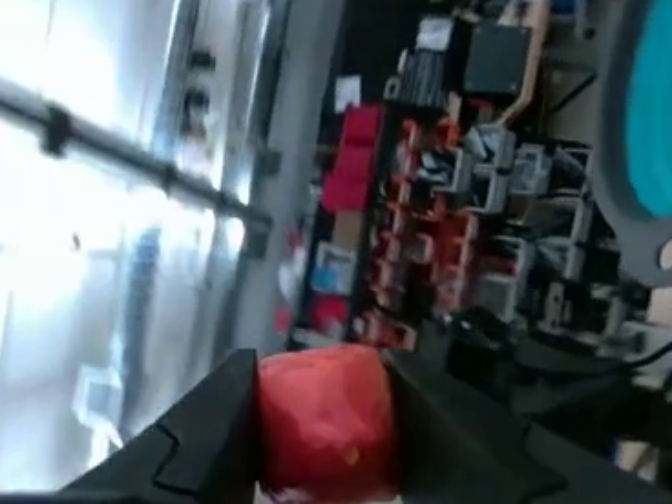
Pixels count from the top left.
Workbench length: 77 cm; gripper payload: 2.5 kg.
1. Find which of the point at (477, 44) and the small orange-red fruit at (325, 428) lies farther from the camera. Use a full sentence.
Depth comparison of the point at (477, 44) and the small orange-red fruit at (325, 428): the farther is the point at (477, 44).
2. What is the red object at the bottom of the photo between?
The two dark gripper fingers.
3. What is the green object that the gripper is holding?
The object in the gripper isn't green; it is red.
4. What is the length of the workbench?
The workbench is listed as 77 cm long.
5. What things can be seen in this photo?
A red object held in dark gripper fingers, shelves with red and grey bins, a bright window area with metal bars, and part of a teal and grey rounded object.
